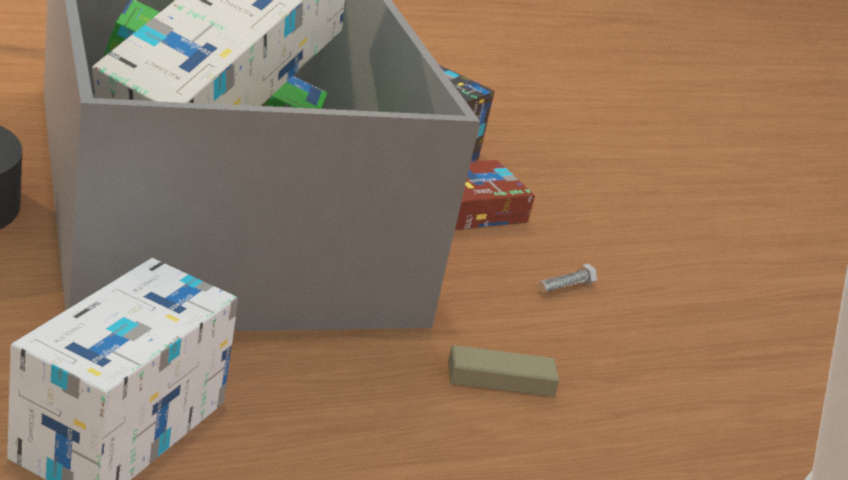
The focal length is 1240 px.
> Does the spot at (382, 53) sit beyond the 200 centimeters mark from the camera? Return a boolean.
False
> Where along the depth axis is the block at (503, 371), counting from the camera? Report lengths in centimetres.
Approximately 85.6 centimeters.
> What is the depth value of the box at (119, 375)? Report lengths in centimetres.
Approximately 66.7 centimeters.
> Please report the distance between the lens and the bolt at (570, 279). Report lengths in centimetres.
Approximately 99.5 centimeters.
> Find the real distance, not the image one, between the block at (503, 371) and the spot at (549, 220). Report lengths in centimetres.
Approximately 27.4 centimeters.
